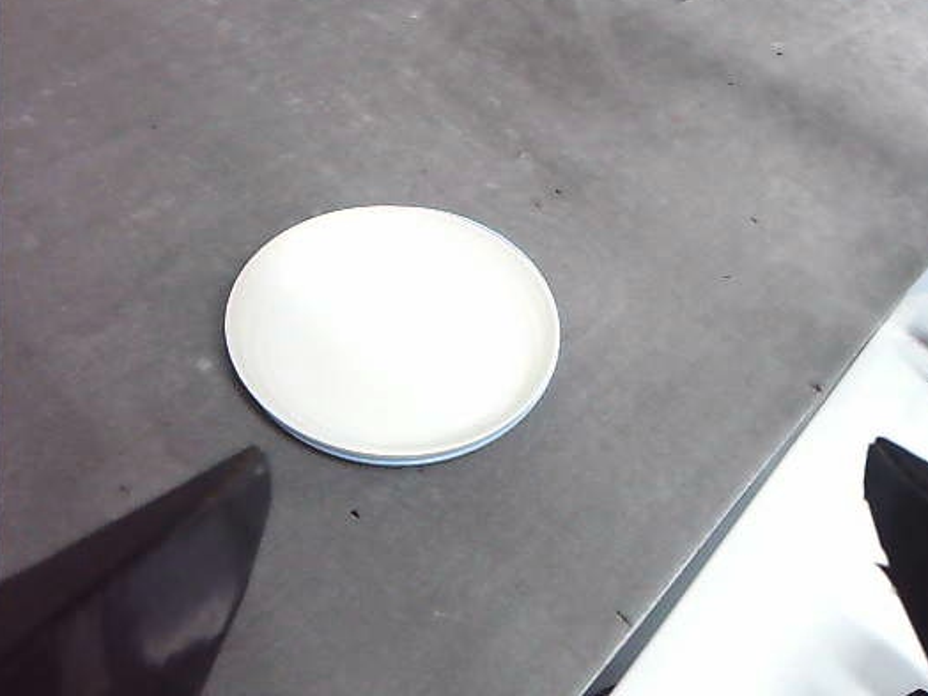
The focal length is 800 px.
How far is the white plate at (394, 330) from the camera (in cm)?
50.2
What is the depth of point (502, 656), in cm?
42.0
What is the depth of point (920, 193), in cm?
73.4
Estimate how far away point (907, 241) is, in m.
0.69
